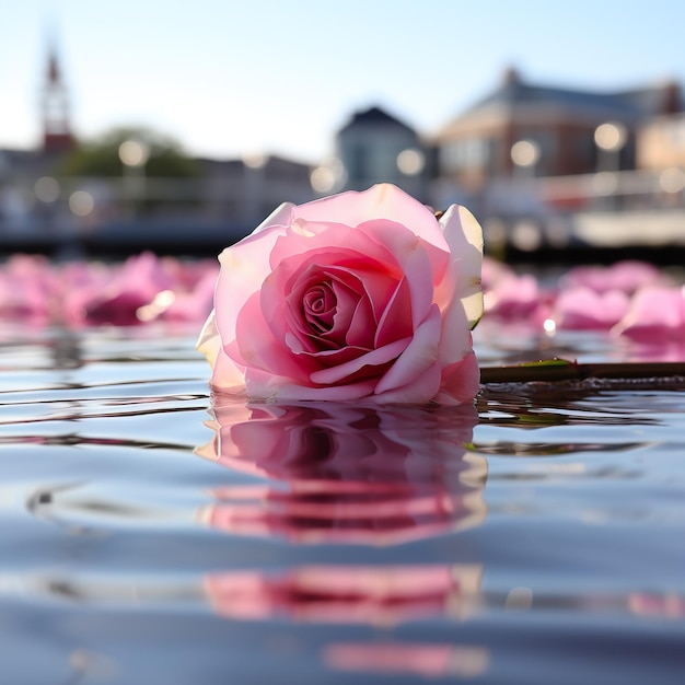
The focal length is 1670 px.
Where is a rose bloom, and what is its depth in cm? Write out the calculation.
Position in the image: (349, 302)
Edges: (205, 326), (478, 282)
Size in pixels = sqrt((478 - 205)**2 + (326 - 282)**2) = 277 px
Actual size ~ 8.7 cm
Distance from the camera = focal length * actual size / size in pixels = 1670 * 8.7 / 277 = 52.5 cm
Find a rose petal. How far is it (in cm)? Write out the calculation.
Position in the image: (465, 258)
Edges: (457, 205), (475, 324)
Size in pixels = sqrt((475 - 457)**2 + (324 - 205)**2) = 120 px
Actual size ~ 3.8 cm
Distance from the camera = focal length * actual size / size in pixels = 1670 * 3.8 / 120 = 52.9 cm
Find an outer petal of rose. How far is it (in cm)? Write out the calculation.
Position in the image: (375, 208)
Edges: (297, 207), (436, 220)
Size in pixels = sqrt((436 - 297)**2 + (220 - 207)**2) = 140 px
Actual size ~ 4.4 cm
Distance from the camera = focal length * actual size / size in pixels = 1670 * 4.4 / 140 = 52.5 cm
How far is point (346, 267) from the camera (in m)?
0.520
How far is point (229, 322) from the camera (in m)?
0.540
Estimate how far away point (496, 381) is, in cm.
61.2
